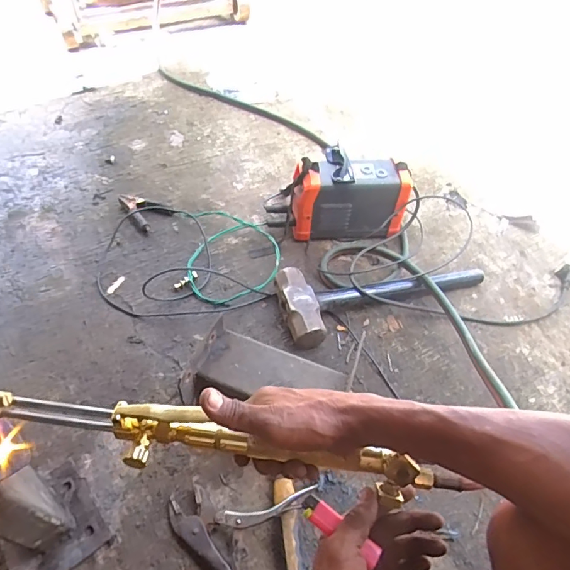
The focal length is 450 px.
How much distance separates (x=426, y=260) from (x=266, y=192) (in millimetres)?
416

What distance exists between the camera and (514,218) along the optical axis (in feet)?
3.720

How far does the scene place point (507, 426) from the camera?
1.034 ft

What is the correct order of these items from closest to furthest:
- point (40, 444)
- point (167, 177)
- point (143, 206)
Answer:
1. point (40, 444)
2. point (143, 206)
3. point (167, 177)

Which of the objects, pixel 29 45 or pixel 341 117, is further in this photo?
pixel 29 45

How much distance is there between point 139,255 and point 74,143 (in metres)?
0.483

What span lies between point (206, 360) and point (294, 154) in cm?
71.3

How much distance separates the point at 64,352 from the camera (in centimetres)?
82.5

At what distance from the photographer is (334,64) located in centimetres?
136.1

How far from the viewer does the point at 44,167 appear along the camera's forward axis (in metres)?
1.158

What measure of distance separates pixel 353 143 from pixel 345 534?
1.105 m

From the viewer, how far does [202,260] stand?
96.1 centimetres

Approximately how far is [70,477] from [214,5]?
1.661 meters

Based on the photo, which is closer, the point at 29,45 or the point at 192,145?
the point at 192,145

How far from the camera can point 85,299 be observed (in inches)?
35.52

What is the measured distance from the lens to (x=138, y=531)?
64.1 centimetres

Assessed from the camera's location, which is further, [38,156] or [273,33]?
[273,33]

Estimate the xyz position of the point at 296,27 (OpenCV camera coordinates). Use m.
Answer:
(0.038, -0.880, 1.548)

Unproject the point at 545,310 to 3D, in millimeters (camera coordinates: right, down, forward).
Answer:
(527, 51, 916)

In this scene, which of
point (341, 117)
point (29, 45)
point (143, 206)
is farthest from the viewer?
point (29, 45)

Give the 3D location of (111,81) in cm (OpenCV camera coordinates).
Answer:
(-55.3, -64.9, 144.7)

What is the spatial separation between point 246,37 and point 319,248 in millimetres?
973

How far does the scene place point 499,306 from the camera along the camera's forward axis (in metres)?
0.915
